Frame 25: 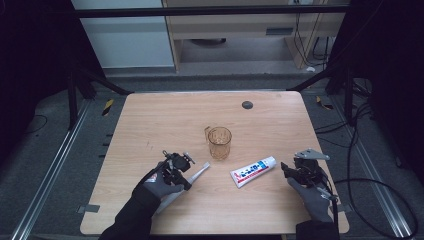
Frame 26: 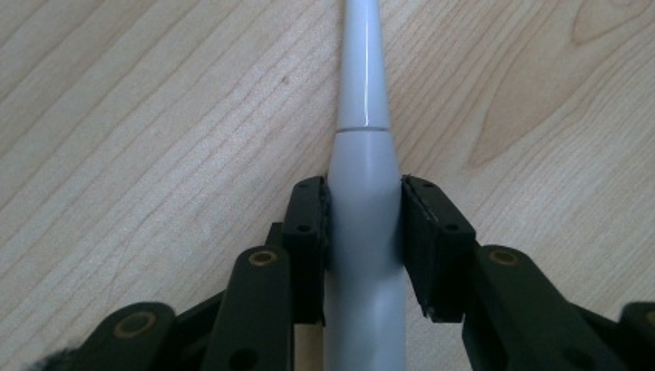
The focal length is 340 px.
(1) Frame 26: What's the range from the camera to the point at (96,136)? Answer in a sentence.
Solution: From the lens, the point at (96,136) is about 4.1 inches away.
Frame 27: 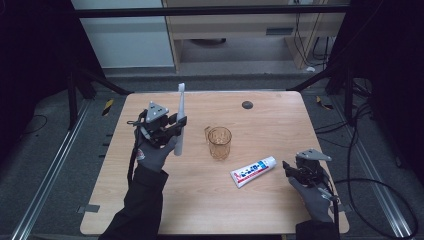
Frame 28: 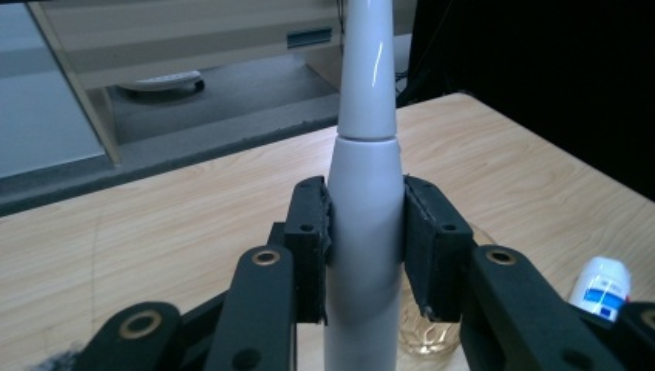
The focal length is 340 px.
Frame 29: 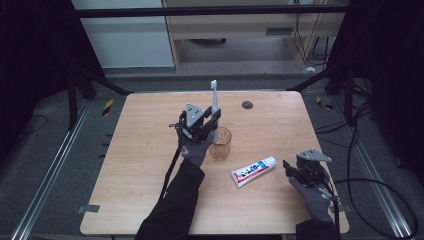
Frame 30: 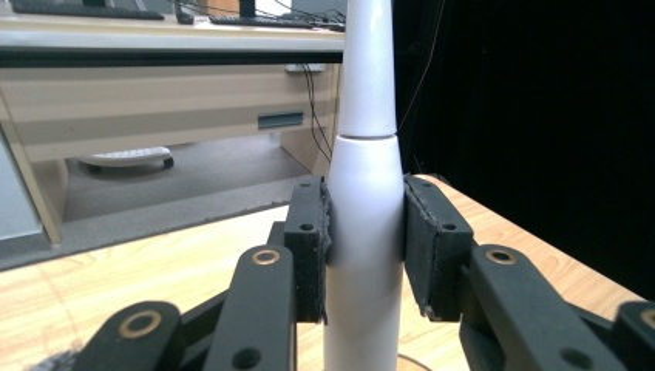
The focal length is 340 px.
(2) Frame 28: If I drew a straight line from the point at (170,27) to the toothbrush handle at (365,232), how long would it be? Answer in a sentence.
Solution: The real-world distance between the point at (170,27) and the toothbrush handle at (365,232) is approximately 51.5 inches.
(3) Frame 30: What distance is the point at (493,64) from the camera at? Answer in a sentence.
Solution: The estimated depth of the point at (493,64) from the camera is 44.8 inches.
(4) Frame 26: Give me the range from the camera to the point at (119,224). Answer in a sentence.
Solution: The scene depth at the point at (119,224) is 4.2 inches.
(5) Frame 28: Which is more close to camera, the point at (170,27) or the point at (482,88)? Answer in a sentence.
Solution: Of the point at (170,27) and the point at (482,88), the camera is closer to the point at (170,27).
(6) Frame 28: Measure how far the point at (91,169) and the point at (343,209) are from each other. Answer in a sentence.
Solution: The distance separating the point at (91,169) and the point at (343,209) is roughly 57.8 inches.
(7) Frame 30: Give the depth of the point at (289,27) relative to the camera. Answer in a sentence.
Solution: The z-distance from the camera to the point at (289,27) is 54.0 inches.
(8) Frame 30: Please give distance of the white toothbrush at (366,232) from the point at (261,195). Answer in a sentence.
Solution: In the real scene, the white toothbrush at (366,232) and the point at (261,195) are separated by 57.7 inches, point to point.
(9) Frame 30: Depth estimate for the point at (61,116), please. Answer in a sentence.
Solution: Seen from the camera, the point at (61,116) lies at a depth of 40.6 inches.
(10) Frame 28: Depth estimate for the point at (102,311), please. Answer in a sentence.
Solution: The point at (102,311) lies at roughly 11.9 inches from the camera.
